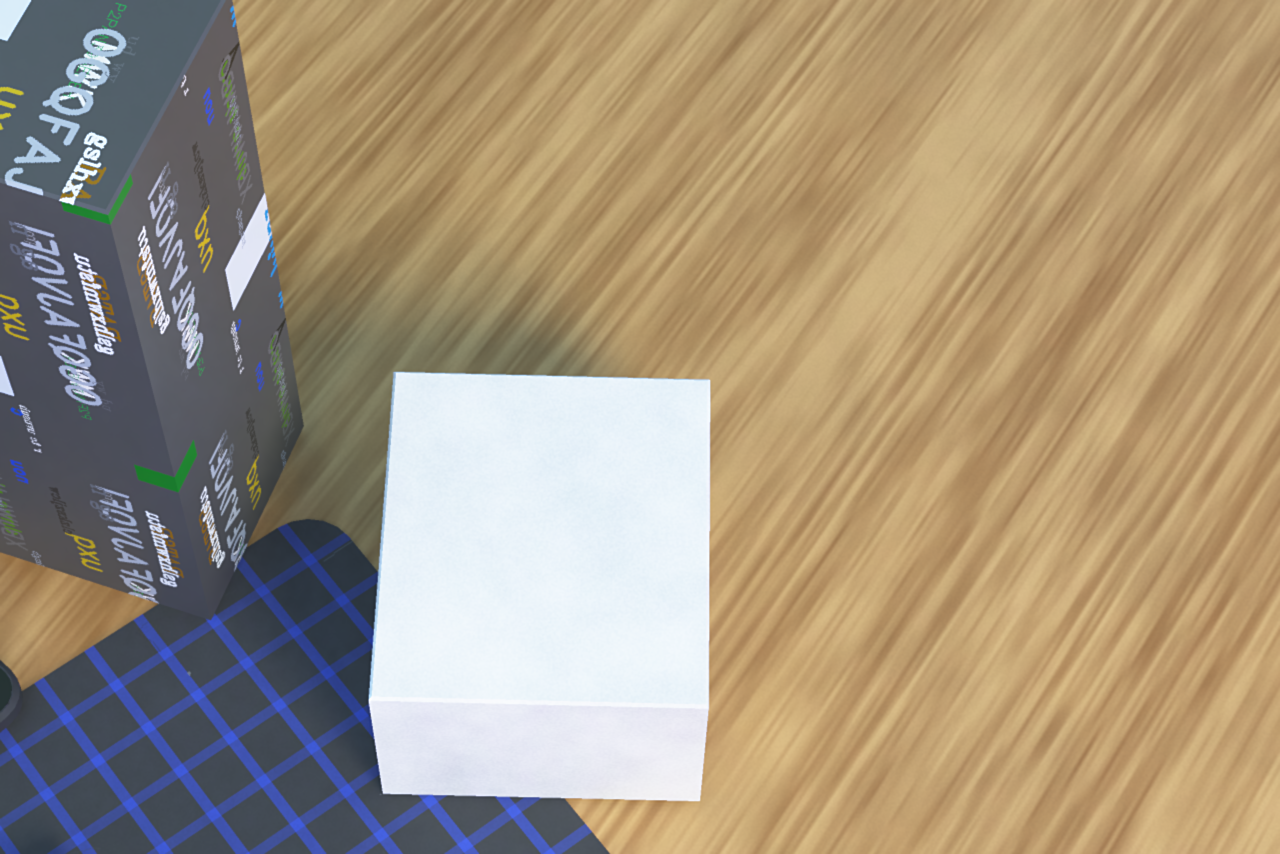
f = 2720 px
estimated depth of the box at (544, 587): 745 millimeters
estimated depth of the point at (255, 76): 916 millimeters
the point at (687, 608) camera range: 742 millimeters
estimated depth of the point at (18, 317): 689 millimeters
